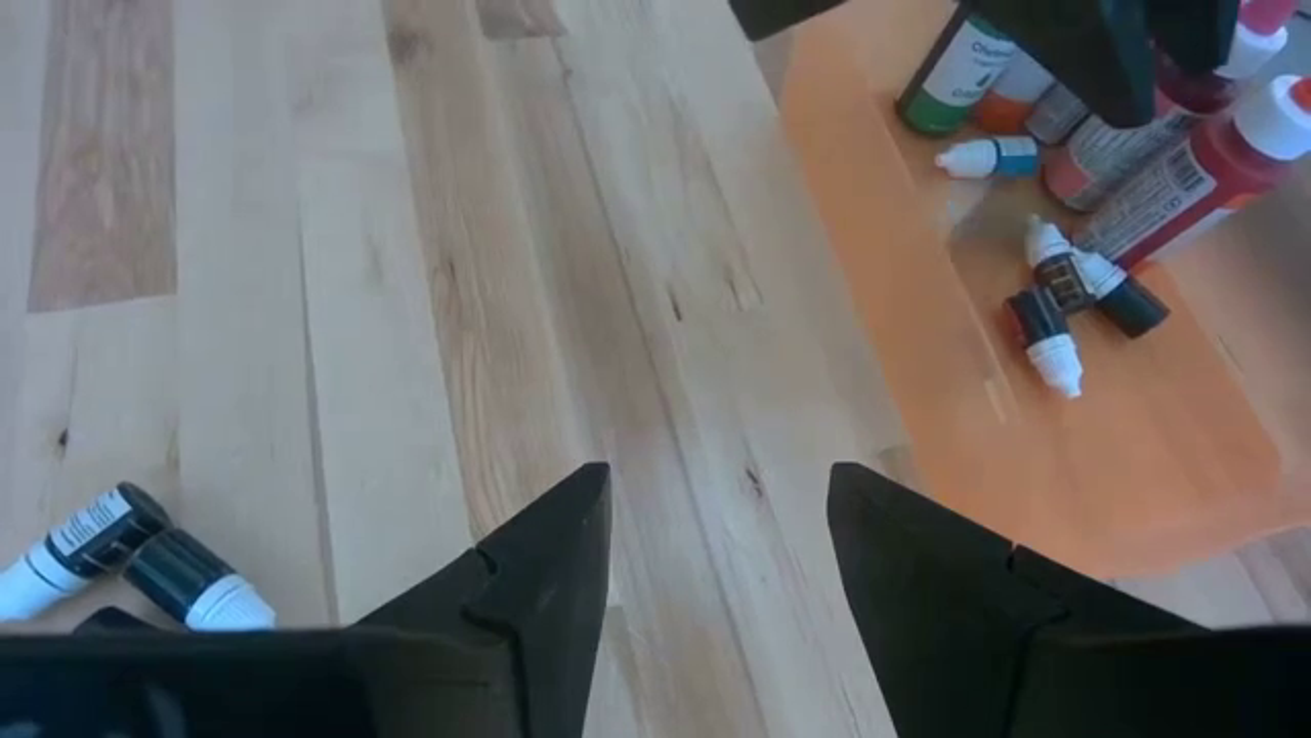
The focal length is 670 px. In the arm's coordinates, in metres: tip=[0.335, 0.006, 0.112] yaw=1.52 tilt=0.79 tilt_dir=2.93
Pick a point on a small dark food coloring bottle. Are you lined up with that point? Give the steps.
Small dark food coloring bottle: at (179, 572)
Where the gripper would land if lowered straight down: (627, 582)
Gap right in the picture ≈ -0.132 m
Gap up in the picture ≈ -0.003 m
Picture right, in the arm's axes = (cos(yaw), sin(yaw)) = (cos(1.52), sin(1.52)) = (0.051, 0.999)
Picture up, in the arm's axes = (-sin(yaw), cos(yaw)) = (-0.999, 0.051)
Move = gap right · picture right + gap up · picture up = -0.132 · (0.051, 0.999) + (-0.003) · (-0.999, 0.051) = (-0.004, -0.132) m
Target = tip + move = (0.335, 0.006) + (-0.004, -0.132) = (0.331, -0.126) m
Distance to move = √((-0.004)² + (-0.132)²) = 0.132 m
Lined up (within 0.02 m)? 0.132 ≥ 0.02, so no
